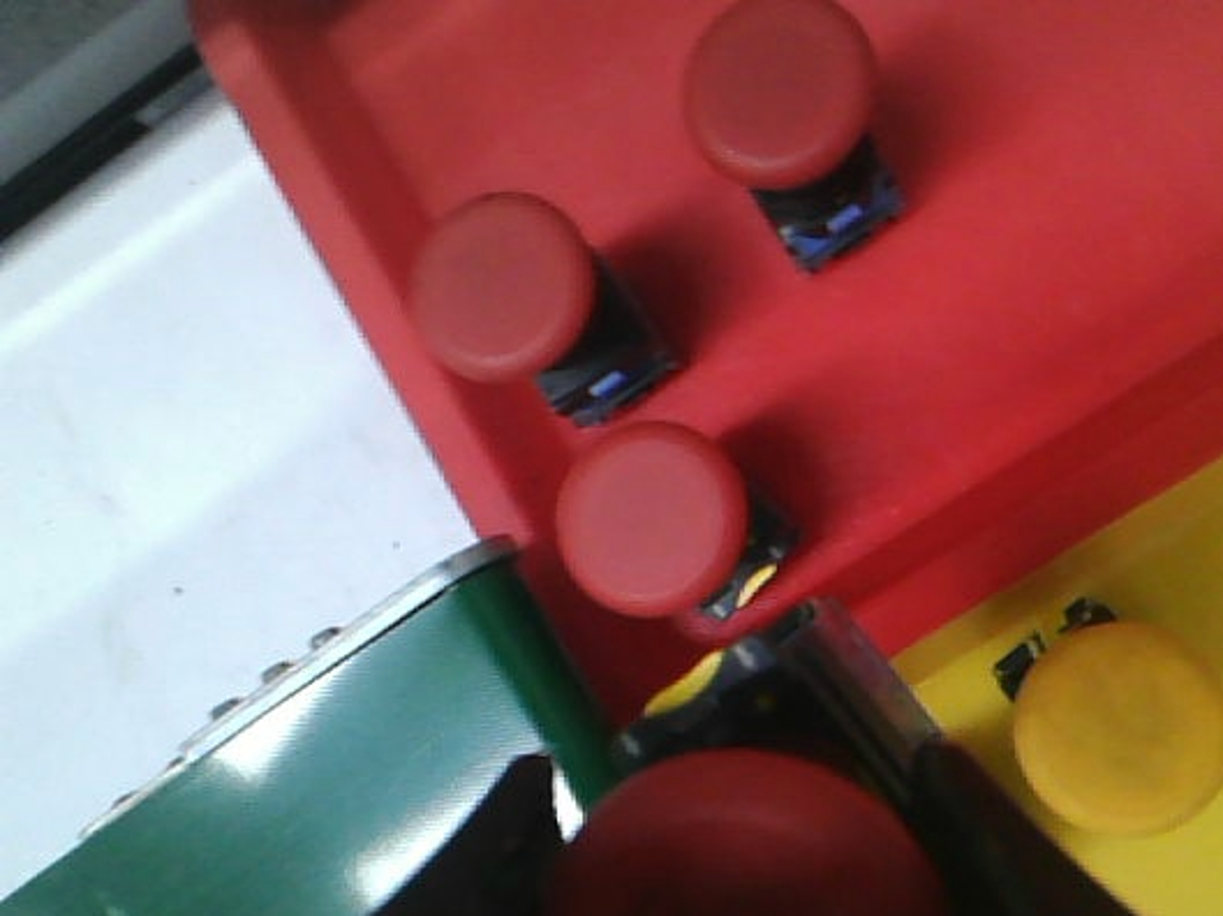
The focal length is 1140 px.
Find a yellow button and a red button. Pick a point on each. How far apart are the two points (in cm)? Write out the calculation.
Yellow button: at (1122, 727), depth ≈ 20.8 cm
Red button: at (777, 91), depth ≈ 22.7 cm
Offset in the image plane ≈ 13.7 cm
Depth offset = 22.7 − 20.8 = 1.9 cm
Total distance = √(offset in the image plane² + depth offset²) = √(13.7² + 1.9²) = 13.8 cm
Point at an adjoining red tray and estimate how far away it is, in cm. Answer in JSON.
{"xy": [1184, 213], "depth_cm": 28.0}
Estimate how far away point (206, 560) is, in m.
0.327
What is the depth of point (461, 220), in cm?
23.6
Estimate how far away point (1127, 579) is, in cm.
28.0
